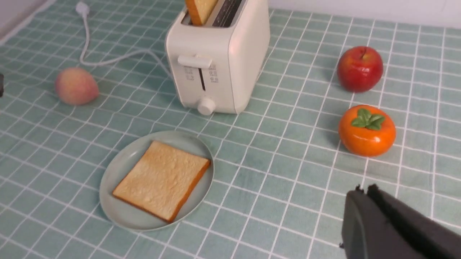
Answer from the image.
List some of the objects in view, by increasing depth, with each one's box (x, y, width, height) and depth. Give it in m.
orange persimmon: [338, 105, 58, 52]; 0.493 m
gray plate: [99, 131, 115, 100]; 0.500 m
white toaster: [165, 0, 105, 115]; 0.513 m
slice of bread: [112, 141, 99, 82]; 0.520 m
red apple: [337, 46, 46, 46]; 0.573 m
pink peach: [55, 67, 44, 38]; 0.650 m

